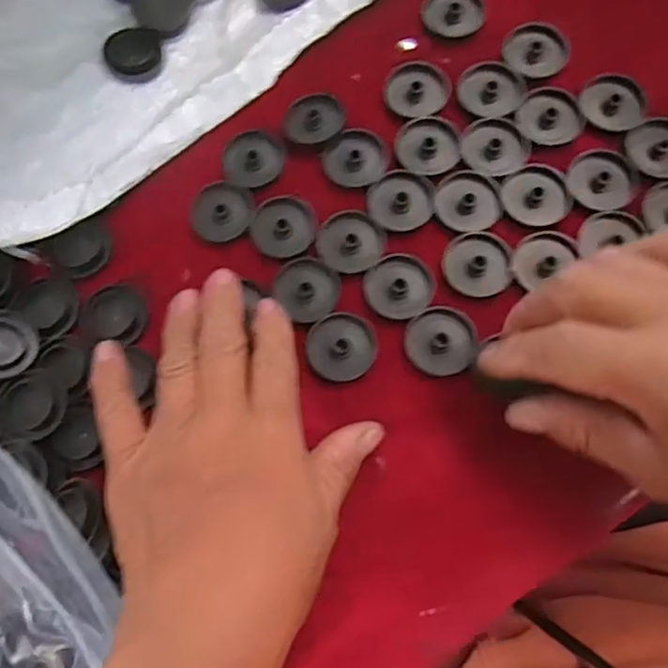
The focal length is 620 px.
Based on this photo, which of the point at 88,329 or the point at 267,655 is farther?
the point at 88,329

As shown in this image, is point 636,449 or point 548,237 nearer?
point 636,449

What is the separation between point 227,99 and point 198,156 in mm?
36

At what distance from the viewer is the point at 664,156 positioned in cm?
31.2

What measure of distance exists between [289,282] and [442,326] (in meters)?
0.078

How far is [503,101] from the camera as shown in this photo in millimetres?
324

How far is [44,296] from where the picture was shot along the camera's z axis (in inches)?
12.39

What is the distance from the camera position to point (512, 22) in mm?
335

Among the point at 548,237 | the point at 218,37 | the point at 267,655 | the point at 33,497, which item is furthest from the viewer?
the point at 218,37

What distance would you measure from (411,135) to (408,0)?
86mm

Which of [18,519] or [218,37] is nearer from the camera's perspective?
[18,519]

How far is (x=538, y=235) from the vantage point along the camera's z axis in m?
0.305

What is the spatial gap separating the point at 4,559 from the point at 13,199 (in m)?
0.173

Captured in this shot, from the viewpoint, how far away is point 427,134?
0.323 m

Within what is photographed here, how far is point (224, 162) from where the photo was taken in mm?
326

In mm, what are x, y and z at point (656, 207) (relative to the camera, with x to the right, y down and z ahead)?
(159, -62, 305)

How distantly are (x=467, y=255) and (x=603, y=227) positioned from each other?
0.217 ft

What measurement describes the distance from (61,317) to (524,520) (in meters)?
0.242

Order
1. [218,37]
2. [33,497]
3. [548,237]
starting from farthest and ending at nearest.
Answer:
[218,37], [548,237], [33,497]

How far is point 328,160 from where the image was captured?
323mm

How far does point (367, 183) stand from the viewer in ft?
1.045

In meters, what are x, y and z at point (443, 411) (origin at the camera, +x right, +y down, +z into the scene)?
(0.051, 0.036, 0.288)

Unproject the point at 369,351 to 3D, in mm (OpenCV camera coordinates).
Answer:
(17, 8, 296)
